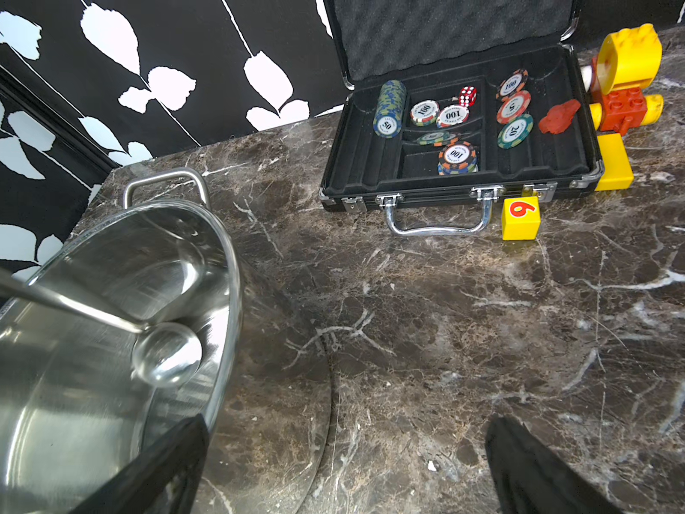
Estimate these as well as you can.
Depth check: is the spot at column 146, row 299 in front of the spot at column 442, row 395 from the camera's point of view?
no
Which is the far one, the spot at column 464, row 320 or the spot at column 342, row 100? Reply in plain English.
Seen from the camera, of the spot at column 464, row 320 and the spot at column 342, row 100 the further one is the spot at column 342, row 100.
Work out how far the spot at column 660, row 241 is from the spot at column 442, row 395. Use centimeters. Reply in plain English.
The distance of the spot at column 660, row 241 from the spot at column 442, row 395 is about 22.3 centimetres.
distance from the spot at column 322, row 281 to the spot at column 342, row 100 in centimeters? Reply in plain English.
The 3D distance between the spot at column 322, row 281 and the spot at column 342, row 100 comes to 34.1 centimetres.
Guess how far the spot at column 322, row 281 is from the lens. Use centimeters. Reply in plain English.
From where the picture was taken, the spot at column 322, row 281 is about 34.0 centimetres away.
What distance separates the spot at column 660, row 241 from the camera in centimeters? Reply in plain English.
By my estimate, the spot at column 660, row 241 is 24.5 centimetres from the camera.
Distance of the spot at column 187, row 62 from the lens in centimeters? Reply in plain English.
The distance from the camera to the spot at column 187, row 62 is 51.3 centimetres.
Please determine how far apart the spot at column 146, row 299 and the spot at column 464, row 320 are. Use centimeters. Reply in plain English.
As the crow flies, the spot at column 146, row 299 to the spot at column 464, row 320 is 31.7 centimetres.
